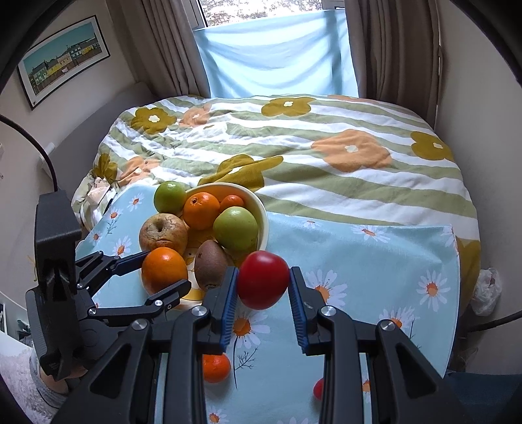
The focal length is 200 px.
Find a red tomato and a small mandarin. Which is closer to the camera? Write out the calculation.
Red tomato: pixel (264, 282), depth: about 10.9 cm
Small mandarin: pixel (216, 367), depth: about 15.9 cm
Compare the depths: 10.9 < 15.9
Answer: red tomato
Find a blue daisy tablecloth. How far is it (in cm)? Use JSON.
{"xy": [375, 261], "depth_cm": 22.0}
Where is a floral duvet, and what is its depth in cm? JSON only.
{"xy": [293, 153], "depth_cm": 67.2}
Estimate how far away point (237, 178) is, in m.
0.617
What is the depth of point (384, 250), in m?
0.225
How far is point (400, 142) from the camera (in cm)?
60.6
